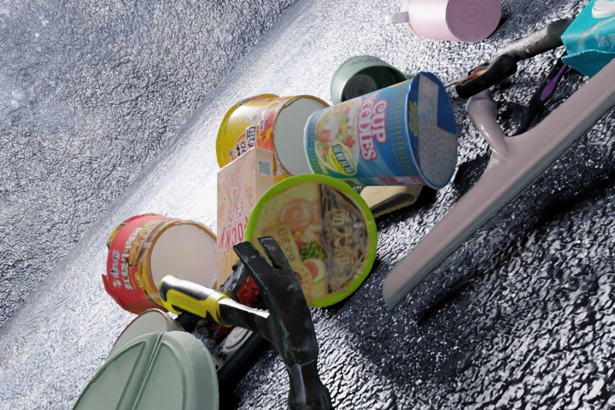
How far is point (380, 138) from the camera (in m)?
0.562
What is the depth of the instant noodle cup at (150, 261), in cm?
89.7
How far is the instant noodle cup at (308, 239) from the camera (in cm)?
64.2
